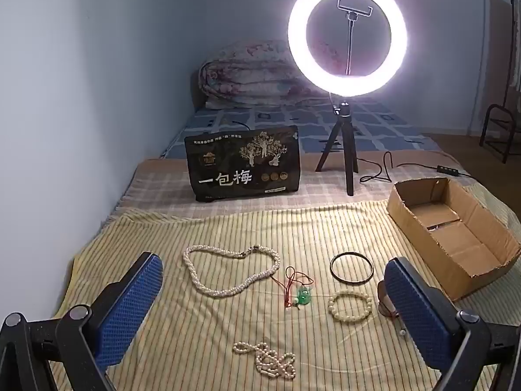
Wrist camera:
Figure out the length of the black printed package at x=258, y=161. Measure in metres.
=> 0.235 metres
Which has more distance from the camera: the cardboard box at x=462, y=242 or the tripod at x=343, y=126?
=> the tripod
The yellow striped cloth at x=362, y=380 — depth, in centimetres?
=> 23.9 centimetres
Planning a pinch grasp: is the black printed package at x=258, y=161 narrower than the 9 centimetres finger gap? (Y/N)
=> N
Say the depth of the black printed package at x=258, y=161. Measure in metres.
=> 0.566 metres
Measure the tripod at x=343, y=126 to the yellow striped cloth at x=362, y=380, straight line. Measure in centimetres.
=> 49.5 centimetres
